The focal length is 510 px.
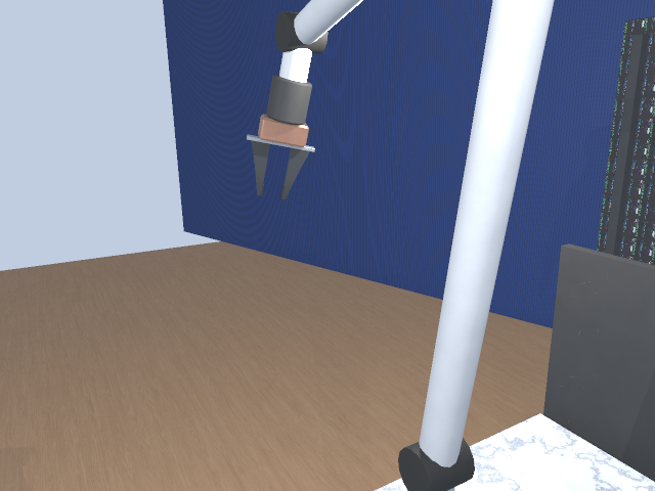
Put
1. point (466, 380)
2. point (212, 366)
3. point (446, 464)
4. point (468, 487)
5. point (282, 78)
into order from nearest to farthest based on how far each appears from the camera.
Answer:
point (466, 380) < point (446, 464) < point (468, 487) < point (282, 78) < point (212, 366)

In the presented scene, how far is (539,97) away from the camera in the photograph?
2.458 metres

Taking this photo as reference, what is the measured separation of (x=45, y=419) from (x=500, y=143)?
2.133 meters

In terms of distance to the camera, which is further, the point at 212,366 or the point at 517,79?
the point at 212,366

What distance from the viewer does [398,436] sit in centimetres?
181.6

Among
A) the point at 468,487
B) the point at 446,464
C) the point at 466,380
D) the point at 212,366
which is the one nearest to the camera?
the point at 466,380

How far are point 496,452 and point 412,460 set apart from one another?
26.4cm

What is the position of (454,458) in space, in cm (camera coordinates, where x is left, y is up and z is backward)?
(-13.7, -22.9, -53.8)

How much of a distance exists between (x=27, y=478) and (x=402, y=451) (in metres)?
1.613

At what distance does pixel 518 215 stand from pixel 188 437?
190.2 cm

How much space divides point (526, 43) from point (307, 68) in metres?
0.495

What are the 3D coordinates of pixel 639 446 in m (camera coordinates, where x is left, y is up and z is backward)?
(-0.452, -0.292, -0.709)

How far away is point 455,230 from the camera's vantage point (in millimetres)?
454

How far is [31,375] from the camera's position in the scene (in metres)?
2.340

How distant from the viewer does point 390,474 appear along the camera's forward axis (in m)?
1.630

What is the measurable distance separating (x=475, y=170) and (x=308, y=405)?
1.766 meters

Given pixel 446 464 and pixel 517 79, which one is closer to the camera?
pixel 517 79

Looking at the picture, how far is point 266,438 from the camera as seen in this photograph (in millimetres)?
1839

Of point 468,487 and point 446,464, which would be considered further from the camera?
point 468,487

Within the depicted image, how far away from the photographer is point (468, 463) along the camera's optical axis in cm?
54.9

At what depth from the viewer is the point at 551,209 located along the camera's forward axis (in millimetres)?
2528

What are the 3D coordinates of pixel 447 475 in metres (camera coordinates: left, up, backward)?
(-0.128, -0.245, -0.536)

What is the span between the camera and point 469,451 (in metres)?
0.554
